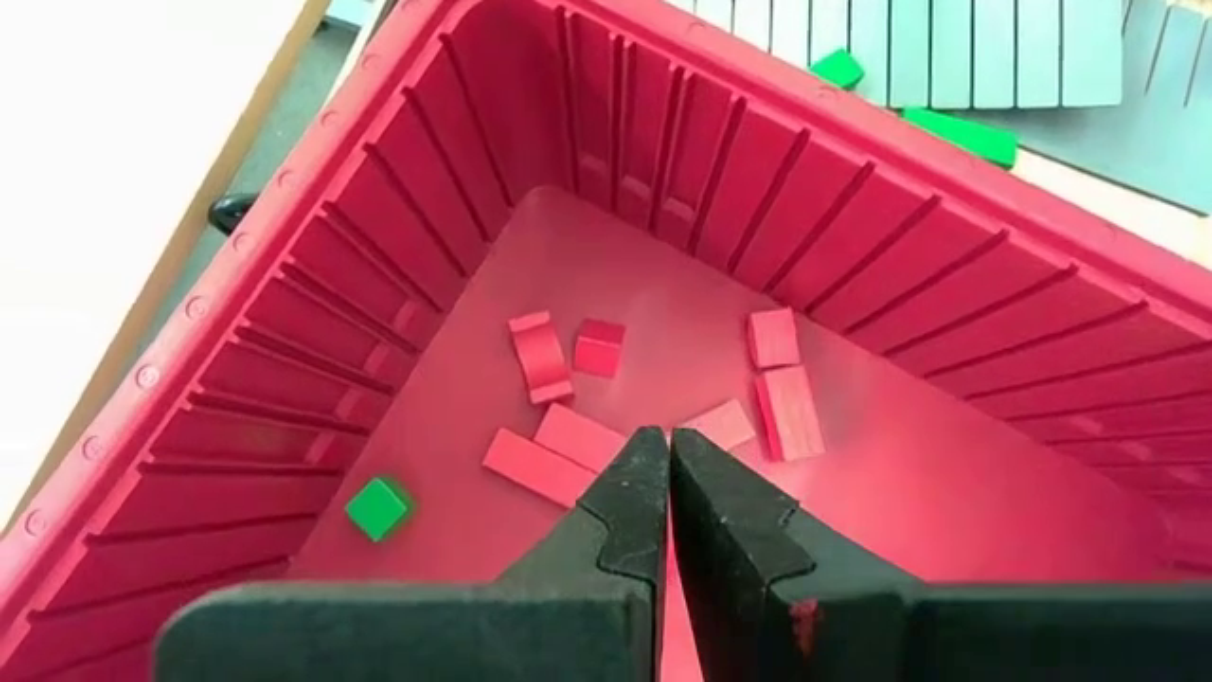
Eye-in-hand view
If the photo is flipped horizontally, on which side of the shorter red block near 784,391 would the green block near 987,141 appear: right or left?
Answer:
left
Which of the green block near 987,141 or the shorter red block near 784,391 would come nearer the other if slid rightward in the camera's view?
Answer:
the shorter red block
